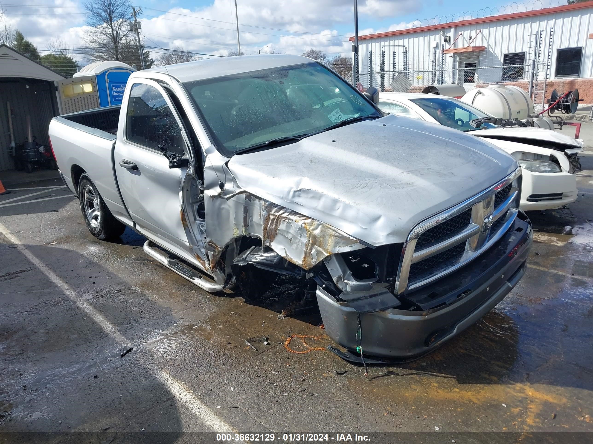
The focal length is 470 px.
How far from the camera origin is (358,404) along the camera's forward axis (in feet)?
9.40

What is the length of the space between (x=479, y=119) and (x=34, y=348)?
6344 mm

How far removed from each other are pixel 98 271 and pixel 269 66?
2.93m

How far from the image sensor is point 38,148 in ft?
40.7

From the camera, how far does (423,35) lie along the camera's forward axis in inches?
1017

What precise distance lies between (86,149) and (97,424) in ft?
11.4

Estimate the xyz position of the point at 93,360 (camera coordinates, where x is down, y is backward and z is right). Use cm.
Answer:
(104, -356, -153)

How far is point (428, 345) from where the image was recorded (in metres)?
2.79

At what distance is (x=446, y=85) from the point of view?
12633 mm

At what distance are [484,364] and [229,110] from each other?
2668 millimetres

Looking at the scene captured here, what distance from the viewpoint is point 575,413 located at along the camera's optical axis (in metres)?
2.71

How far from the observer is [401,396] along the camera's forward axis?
9.59ft

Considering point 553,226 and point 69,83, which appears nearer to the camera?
point 553,226

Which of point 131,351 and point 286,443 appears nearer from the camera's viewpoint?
point 286,443

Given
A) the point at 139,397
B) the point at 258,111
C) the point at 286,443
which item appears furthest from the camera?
the point at 258,111

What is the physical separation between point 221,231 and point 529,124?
6597mm

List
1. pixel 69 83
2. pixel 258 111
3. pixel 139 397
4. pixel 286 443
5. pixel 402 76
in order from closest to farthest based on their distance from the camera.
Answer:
1. pixel 286 443
2. pixel 139 397
3. pixel 258 111
4. pixel 69 83
5. pixel 402 76

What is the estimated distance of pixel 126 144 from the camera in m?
4.59

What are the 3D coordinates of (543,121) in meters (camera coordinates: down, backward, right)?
(-1.82, -8.59, 4.48)

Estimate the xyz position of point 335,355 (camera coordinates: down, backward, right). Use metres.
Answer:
(0.96, -3.38, 0.28)

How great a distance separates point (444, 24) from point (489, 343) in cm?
2515

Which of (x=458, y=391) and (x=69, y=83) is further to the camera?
(x=69, y=83)

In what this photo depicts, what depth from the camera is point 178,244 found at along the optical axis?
13.7 feet
